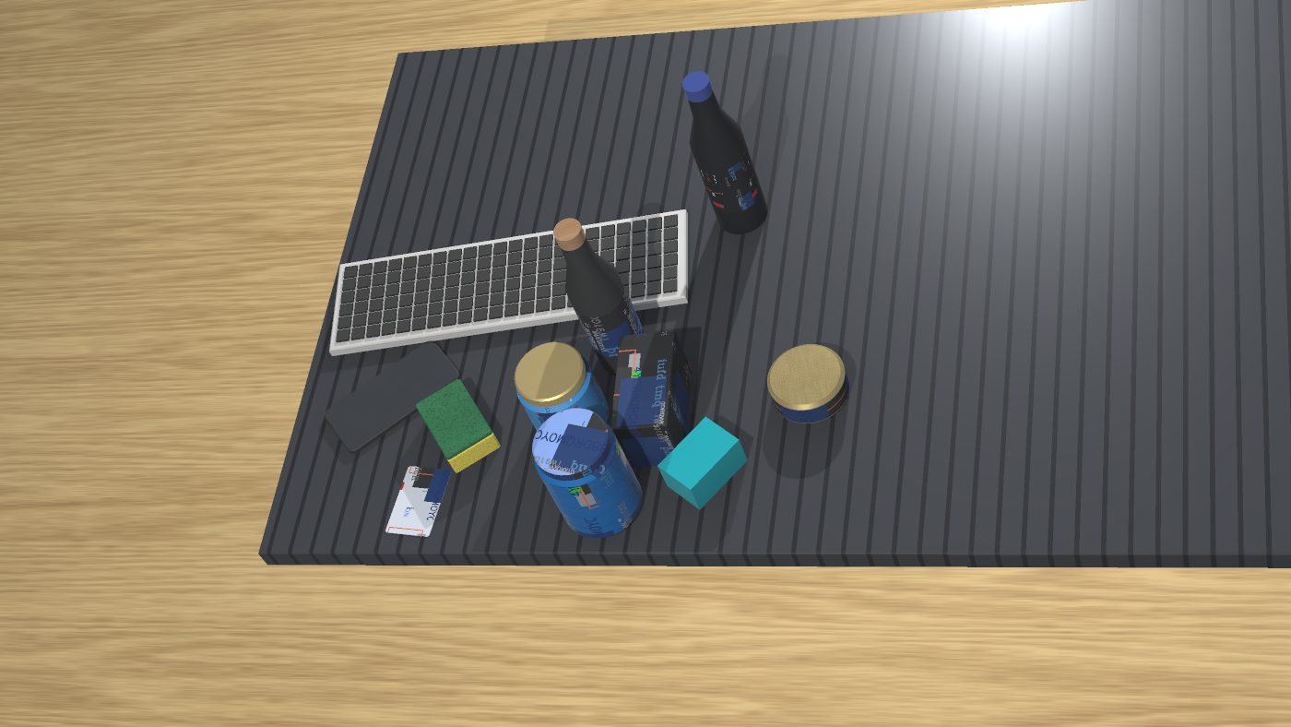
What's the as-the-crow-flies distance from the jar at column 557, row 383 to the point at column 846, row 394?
about 0.31 m
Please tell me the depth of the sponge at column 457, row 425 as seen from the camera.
about 2.28 m
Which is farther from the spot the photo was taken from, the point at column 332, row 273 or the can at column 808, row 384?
the point at column 332, row 273
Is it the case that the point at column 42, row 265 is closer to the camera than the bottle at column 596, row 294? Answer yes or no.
no
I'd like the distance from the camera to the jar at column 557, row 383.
about 2.20 m
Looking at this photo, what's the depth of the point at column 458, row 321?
about 2.39 m
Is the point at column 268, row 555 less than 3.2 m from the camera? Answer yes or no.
yes
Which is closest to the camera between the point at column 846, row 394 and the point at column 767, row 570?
the point at column 846, row 394
